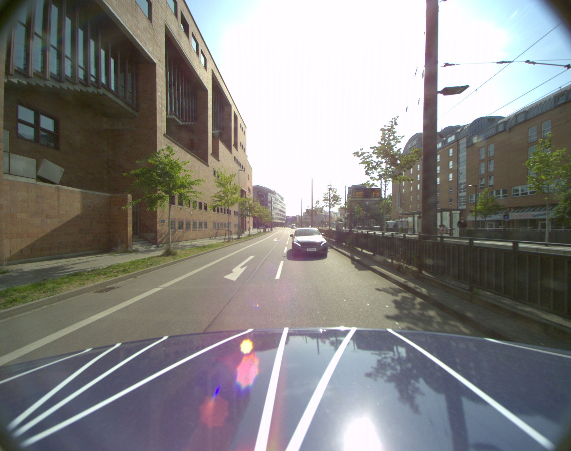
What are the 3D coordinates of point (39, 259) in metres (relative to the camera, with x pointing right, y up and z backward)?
(-10.30, -1.32, -8.35)

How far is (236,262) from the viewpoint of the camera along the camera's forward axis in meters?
9.75

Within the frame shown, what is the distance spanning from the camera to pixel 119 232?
1149 centimetres

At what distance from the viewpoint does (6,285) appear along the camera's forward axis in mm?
5670

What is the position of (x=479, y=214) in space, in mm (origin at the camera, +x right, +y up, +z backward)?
(29764, 2068, -31030)

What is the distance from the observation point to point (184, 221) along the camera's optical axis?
17.5 meters

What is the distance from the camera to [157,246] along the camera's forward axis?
14034 mm

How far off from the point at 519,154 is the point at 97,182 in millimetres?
52444

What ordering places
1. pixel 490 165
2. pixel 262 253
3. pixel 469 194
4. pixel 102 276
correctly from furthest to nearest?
pixel 469 194 > pixel 490 165 > pixel 262 253 > pixel 102 276

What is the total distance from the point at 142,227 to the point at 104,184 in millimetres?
3969

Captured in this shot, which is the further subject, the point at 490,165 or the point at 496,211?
the point at 490,165

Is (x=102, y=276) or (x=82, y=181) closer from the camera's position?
(x=102, y=276)

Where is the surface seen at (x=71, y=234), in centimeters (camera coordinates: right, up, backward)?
(-1026, -33, -955)

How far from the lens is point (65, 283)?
5936mm

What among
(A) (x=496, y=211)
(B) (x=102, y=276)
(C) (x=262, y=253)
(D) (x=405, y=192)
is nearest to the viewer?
(B) (x=102, y=276)

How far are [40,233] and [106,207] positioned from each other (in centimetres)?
323

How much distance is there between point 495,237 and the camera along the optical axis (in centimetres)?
1538

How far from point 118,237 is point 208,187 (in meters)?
12.0

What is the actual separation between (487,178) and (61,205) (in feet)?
179

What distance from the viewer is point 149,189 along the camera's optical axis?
944 centimetres

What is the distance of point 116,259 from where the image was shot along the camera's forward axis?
9911 millimetres

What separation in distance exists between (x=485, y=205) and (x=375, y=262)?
118 feet

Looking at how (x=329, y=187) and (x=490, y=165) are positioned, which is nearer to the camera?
(x=329, y=187)
